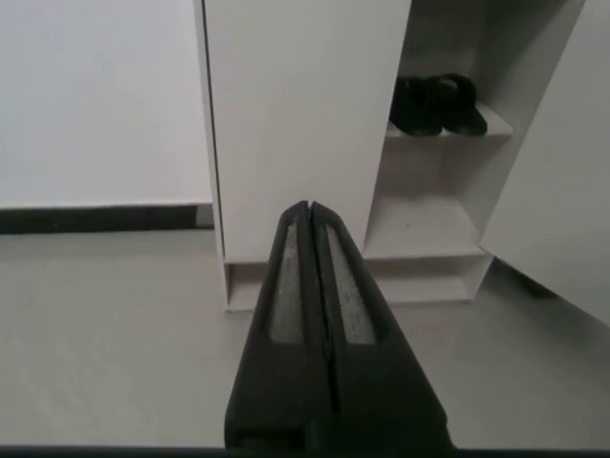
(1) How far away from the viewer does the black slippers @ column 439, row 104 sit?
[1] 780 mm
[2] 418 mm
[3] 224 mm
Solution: 1
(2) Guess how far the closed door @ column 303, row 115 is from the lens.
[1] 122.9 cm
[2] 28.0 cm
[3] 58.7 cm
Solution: 3
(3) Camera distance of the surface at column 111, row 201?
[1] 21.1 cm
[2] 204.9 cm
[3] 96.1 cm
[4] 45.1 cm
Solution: 3
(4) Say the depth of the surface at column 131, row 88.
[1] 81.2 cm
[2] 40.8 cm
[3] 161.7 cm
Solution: 1
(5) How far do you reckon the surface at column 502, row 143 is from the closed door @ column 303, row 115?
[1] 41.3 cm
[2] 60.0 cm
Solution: 1
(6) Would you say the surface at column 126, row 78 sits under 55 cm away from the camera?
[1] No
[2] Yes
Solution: 1
